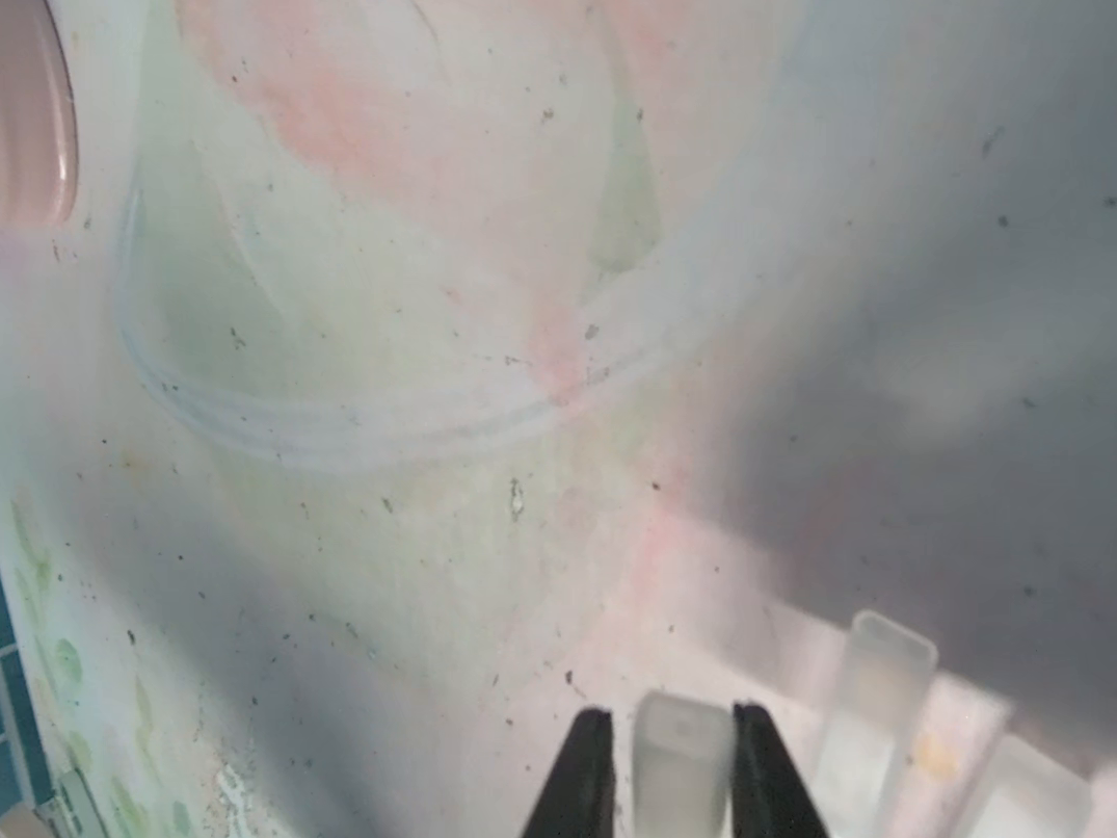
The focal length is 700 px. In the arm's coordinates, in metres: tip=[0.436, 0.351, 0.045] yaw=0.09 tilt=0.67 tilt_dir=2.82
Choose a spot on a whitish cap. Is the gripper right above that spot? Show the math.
Whitish cap: at (680, 780)
Where the gripper would land: (755, 632)
Offset right in the picture ~ 0.008 m (measured parallel to the ground, though from here the point appears left of the landing spot)
Offset up in the picture ~ 0.002 m
Picture right, in the arm's axes = (cos(yaw), sin(yaw)) = (cos(0.09), sin(0.09)) = (0.996, 0.090)
Picture up, in the arm's axes = (-sin(yaw), cos(yaw)) = (-0.090, 0.996)
Move = offset right * picture right + offset up * picture up = 0.008 * (0.996, 0.090) + 0.002 * (-0.090, 0.996) = (0.008, 0.003) m
Goal = tip + move = (0.436, 0.351) + (0.008, 0.003) = (0.444, 0.354) m
Distance to move = sqrt(0.008**2 + 0.003**2) = 0.009 m
Lined up (within 0.02 m)? 0.009 < 0.02, so yes
